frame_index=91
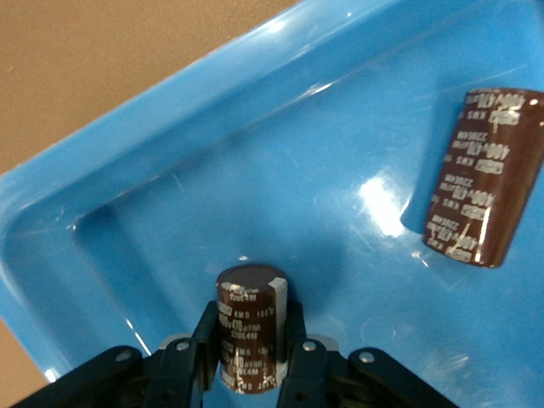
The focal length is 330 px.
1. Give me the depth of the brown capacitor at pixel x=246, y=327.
Approx. 130 millimeters
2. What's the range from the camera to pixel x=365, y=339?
Approx. 158 millimeters
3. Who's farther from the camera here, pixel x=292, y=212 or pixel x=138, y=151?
Pixel x=292, y=212
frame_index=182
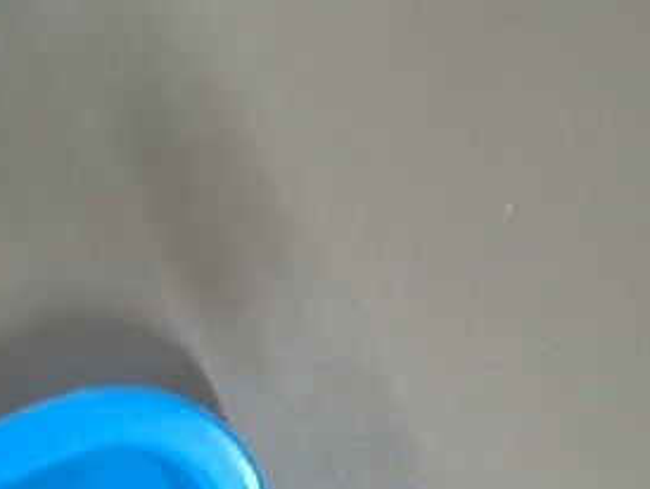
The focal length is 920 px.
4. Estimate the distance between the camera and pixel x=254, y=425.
Approx. 242 millimeters
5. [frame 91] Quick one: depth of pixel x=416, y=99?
Approx. 132 millimeters
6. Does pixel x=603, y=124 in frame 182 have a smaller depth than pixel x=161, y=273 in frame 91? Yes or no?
No
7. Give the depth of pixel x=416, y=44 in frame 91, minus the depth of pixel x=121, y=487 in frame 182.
-108 millimeters
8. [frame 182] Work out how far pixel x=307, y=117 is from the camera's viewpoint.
Approx. 235 millimeters
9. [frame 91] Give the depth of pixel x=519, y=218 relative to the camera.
Approx. 115 millimeters
